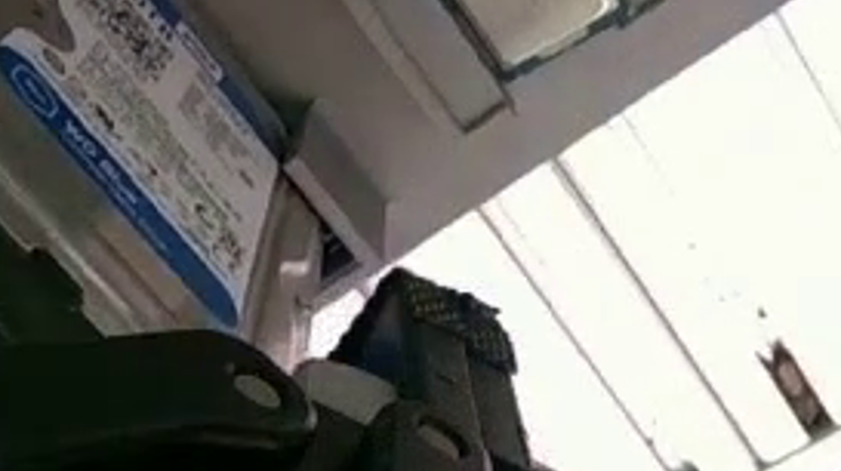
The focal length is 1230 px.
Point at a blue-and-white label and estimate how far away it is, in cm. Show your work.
Pixel: (140, 103)
Endpoints: (62, 14), (259, 234)
Span in pixels = sqrt((259 - 62)^2 + (234 - 14)^2) = 295 px
Real span: about 5.5 cm
Depth = focal length * real span / span in pixels = 1230 * 5.5 / 295 = 22.9 cm
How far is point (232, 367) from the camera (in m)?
0.119
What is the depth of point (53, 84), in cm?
19.9
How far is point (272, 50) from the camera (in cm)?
29.6
